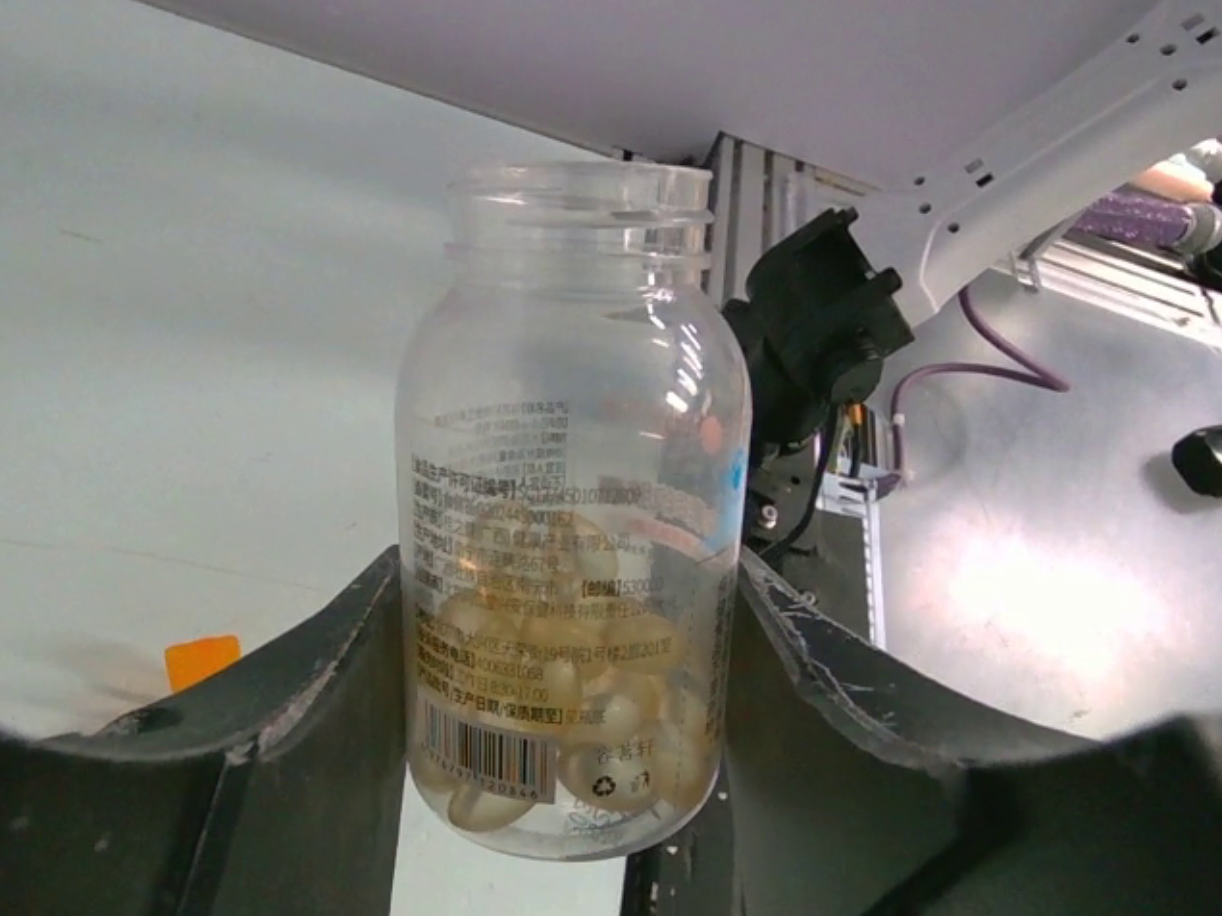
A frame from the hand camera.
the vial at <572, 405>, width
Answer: 4.5 centimetres
